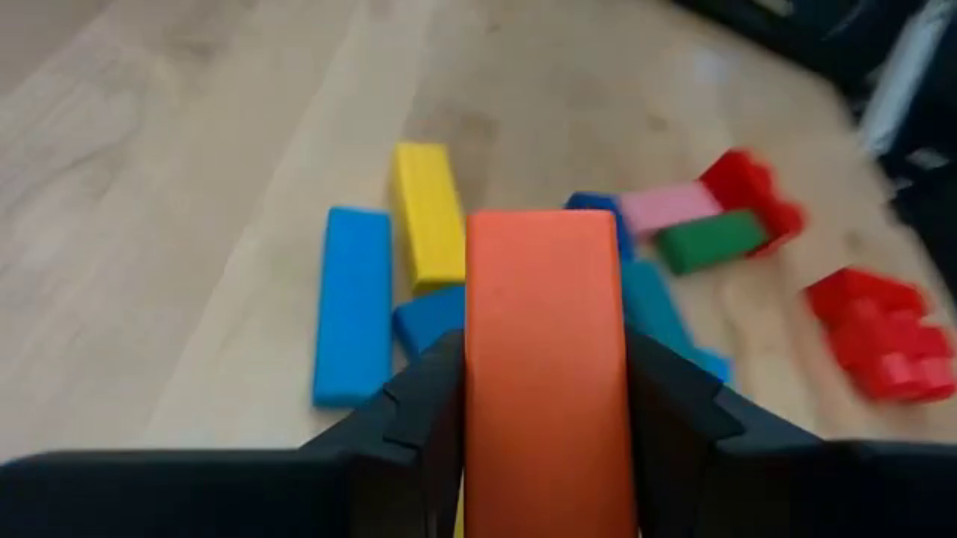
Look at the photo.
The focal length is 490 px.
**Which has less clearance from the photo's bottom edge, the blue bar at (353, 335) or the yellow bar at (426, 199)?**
the blue bar

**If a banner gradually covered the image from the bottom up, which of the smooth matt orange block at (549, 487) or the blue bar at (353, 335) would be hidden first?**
the smooth matt orange block

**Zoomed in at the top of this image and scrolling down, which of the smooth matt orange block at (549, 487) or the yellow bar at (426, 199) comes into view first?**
the yellow bar

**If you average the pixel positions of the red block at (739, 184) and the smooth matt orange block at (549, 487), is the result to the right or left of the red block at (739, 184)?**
left

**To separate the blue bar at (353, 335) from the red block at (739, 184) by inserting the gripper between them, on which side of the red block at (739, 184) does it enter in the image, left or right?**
left

